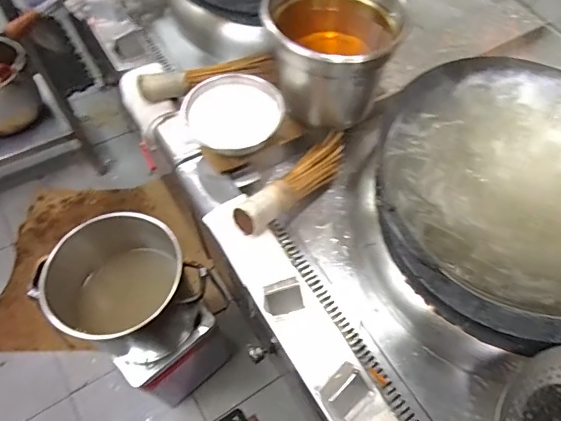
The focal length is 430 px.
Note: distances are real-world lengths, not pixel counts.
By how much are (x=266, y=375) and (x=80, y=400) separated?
0.555 m

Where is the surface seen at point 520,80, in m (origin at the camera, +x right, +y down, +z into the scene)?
(0.390, -0.209, 0.670)

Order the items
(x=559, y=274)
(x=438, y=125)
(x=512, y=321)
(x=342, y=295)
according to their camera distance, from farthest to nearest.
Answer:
(x=342, y=295)
(x=438, y=125)
(x=512, y=321)
(x=559, y=274)

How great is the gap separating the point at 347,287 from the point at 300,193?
0.180 meters

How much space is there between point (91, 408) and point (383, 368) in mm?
1029

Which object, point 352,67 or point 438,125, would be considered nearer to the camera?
point 438,125

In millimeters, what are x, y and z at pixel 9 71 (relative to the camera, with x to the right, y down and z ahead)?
(-880, -453, 1517)

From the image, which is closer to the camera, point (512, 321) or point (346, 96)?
point (512, 321)

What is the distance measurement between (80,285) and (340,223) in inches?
24.23

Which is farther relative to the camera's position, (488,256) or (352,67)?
(352,67)

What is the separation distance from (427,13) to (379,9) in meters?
0.380

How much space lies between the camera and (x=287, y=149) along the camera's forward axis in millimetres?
853

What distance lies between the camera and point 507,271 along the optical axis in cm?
48.8

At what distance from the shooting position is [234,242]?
0.699 meters

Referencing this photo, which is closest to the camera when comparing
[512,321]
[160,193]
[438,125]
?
[512,321]

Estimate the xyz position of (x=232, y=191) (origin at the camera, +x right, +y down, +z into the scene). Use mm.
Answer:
(-82, -32, 791)

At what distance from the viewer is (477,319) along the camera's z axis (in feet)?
1.825

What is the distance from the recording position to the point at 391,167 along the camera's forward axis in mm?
584

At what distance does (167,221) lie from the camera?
1682 millimetres

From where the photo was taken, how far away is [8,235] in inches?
63.88

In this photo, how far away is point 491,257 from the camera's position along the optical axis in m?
0.505

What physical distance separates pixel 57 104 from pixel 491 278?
1.580 meters

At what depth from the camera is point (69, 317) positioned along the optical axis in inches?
39.83
